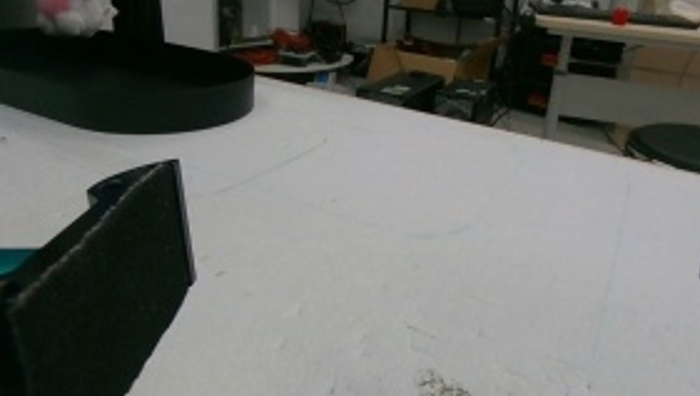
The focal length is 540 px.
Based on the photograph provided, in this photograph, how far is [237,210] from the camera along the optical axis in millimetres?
289

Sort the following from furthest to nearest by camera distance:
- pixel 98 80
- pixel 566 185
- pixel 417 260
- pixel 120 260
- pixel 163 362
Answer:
pixel 98 80, pixel 566 185, pixel 417 260, pixel 163 362, pixel 120 260

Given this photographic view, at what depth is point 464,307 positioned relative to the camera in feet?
0.725

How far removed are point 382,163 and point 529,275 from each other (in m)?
0.142

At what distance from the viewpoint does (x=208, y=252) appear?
0.251 m

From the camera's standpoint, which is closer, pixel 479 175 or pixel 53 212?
pixel 53 212

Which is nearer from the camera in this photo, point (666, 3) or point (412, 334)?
point (412, 334)

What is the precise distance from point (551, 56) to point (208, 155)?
103.04 inches

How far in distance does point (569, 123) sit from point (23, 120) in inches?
107.05

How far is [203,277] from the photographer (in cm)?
23.2

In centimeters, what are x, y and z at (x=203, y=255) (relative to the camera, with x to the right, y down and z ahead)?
(-6.5, 2.5, 24.8)

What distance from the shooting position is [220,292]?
0.735ft

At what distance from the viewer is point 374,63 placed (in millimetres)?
2755

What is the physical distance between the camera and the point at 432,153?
37.9 centimetres

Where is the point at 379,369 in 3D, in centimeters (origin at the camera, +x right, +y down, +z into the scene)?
(1.1, 5.8, 18.8)

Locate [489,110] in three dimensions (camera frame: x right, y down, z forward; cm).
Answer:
(50.8, -31.7, 192.6)

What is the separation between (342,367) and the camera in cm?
18.9

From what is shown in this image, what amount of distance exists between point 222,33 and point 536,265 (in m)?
3.027

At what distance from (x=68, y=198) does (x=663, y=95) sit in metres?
1.817

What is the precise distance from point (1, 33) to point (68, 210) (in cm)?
36.4

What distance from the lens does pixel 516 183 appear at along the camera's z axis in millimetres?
337

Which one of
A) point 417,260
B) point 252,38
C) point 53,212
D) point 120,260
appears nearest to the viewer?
point 120,260

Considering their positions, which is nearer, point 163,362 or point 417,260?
point 163,362
